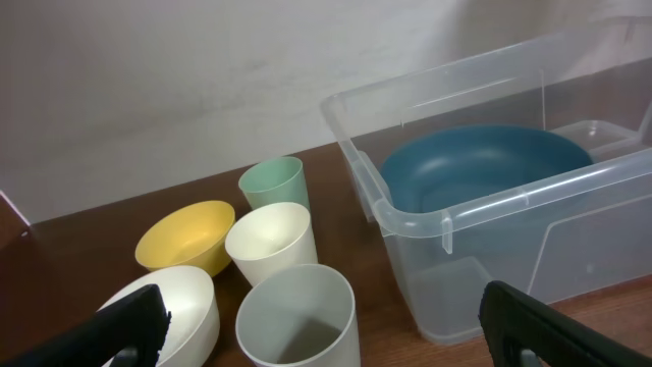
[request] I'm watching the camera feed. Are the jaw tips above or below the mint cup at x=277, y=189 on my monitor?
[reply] below
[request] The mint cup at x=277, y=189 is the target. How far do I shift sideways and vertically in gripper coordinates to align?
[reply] left 5.1cm and down 8.2cm
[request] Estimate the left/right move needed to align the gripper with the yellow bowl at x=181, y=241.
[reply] left 19.0cm
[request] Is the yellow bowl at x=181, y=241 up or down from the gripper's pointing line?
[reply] down
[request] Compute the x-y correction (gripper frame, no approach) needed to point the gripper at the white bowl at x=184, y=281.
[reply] left 14.1cm and down 15.8cm
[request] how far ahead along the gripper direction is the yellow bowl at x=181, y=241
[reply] ~28.2cm
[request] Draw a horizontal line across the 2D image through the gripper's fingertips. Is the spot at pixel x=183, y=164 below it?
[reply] no
